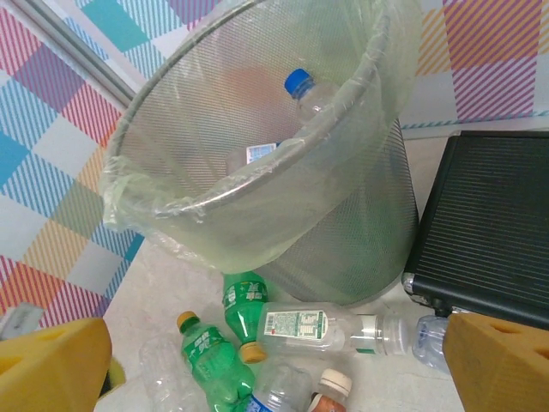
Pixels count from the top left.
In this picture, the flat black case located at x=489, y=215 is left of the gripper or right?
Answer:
right
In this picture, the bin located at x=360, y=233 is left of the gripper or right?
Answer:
right
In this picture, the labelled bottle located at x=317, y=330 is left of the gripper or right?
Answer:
right
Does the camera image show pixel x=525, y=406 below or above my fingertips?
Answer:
below
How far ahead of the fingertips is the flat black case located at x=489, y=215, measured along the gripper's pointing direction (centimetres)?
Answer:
around 22.4 cm
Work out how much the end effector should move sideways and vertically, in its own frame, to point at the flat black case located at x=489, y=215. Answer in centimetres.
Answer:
right: 21.3 cm, then down: 8.0 cm
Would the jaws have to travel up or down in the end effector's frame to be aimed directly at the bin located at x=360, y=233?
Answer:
down
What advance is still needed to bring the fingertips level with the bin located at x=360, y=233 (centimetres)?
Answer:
around 18.3 cm
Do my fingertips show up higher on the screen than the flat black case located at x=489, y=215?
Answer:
no
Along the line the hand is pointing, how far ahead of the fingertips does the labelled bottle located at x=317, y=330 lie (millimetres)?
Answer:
around 198 mm
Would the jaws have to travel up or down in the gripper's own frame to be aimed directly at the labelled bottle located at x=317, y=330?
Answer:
down
